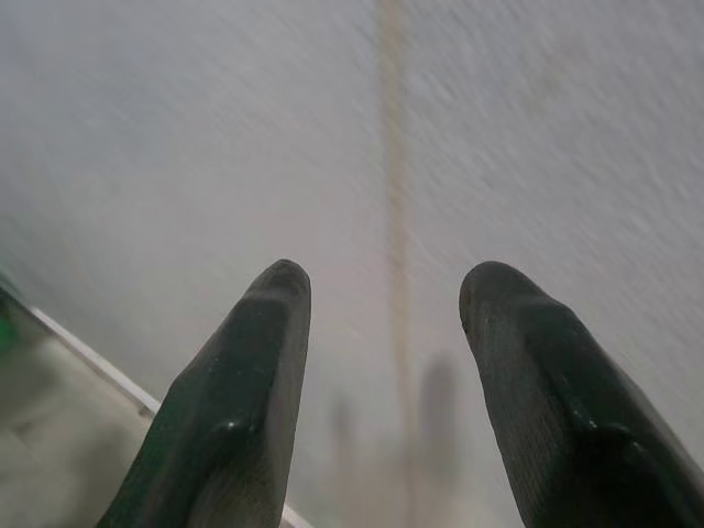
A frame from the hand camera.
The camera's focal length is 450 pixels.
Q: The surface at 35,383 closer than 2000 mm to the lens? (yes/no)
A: Yes
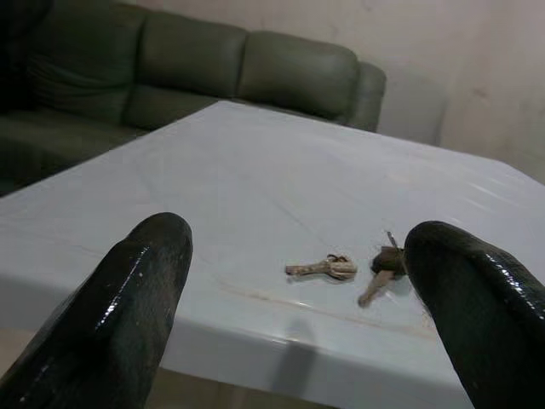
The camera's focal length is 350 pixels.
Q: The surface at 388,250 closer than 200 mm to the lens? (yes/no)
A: No
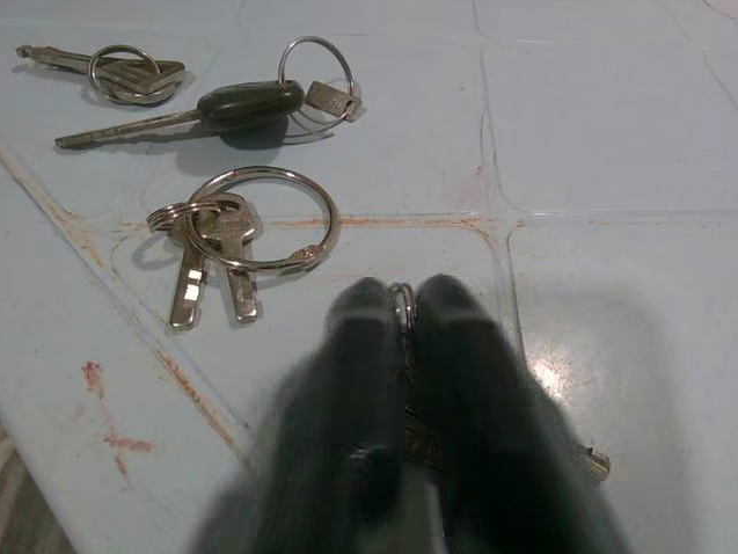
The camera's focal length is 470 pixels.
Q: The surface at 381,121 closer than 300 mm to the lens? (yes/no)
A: Yes
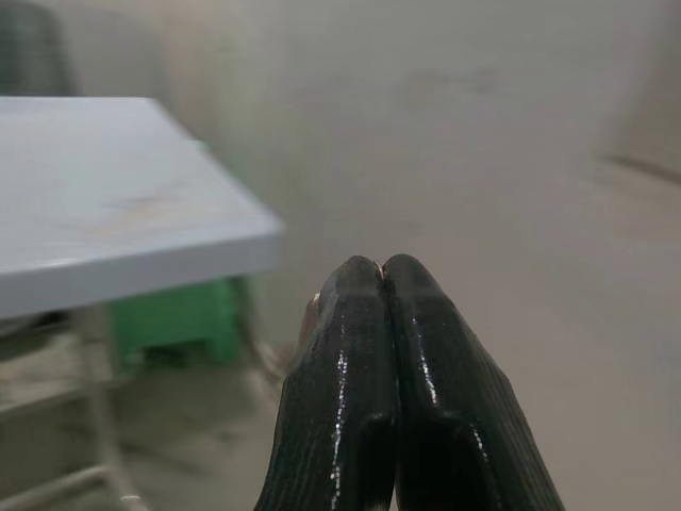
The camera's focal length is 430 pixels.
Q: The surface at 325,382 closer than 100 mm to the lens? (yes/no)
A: Yes
